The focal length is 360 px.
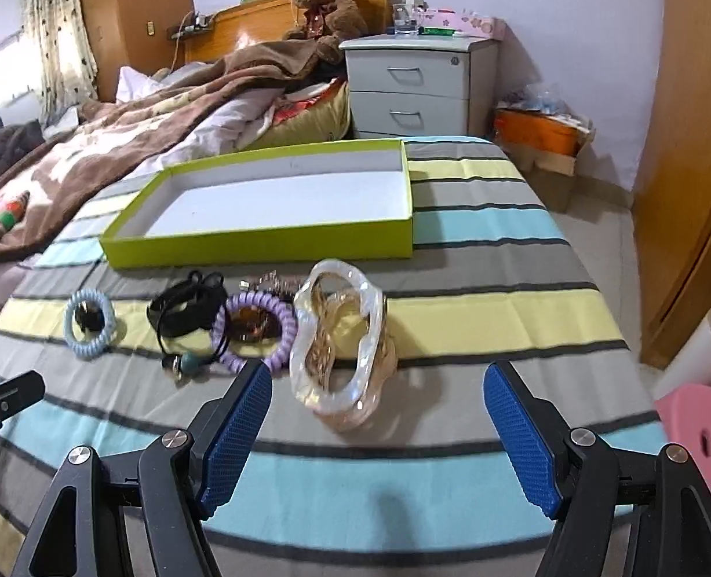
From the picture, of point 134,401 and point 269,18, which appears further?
point 269,18

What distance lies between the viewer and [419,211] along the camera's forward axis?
29.4 cm

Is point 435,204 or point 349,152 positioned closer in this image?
point 435,204

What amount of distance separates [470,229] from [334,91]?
0.972 m

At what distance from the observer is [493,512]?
0.125m

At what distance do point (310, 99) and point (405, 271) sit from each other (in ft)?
3.138

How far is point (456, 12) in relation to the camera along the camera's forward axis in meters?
0.928

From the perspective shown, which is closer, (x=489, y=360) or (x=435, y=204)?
(x=489, y=360)

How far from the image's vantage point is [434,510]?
5.14 inches

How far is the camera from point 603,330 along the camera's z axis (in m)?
0.182

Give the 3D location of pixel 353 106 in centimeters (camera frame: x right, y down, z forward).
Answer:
(-1.1, -57.8, 103.0)

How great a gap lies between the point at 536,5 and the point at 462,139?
1.058 m

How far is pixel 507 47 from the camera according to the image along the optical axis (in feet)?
3.319

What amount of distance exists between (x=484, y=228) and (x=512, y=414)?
20.5 centimetres

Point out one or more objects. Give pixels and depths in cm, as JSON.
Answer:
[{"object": "green tray", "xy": [261, 238], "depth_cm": 25.1}]

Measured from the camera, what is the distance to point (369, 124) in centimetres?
105.1

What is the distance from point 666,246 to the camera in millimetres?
617

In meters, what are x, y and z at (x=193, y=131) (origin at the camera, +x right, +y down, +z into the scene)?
(-0.394, -0.371, 0.732)
